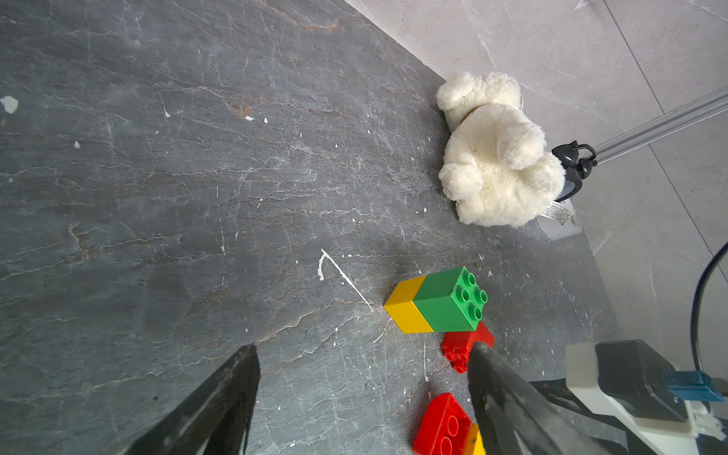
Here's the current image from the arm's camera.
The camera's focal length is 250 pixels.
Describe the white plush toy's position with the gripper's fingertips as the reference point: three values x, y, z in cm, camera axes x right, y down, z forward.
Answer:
[17.8, -10.0, 23.2]
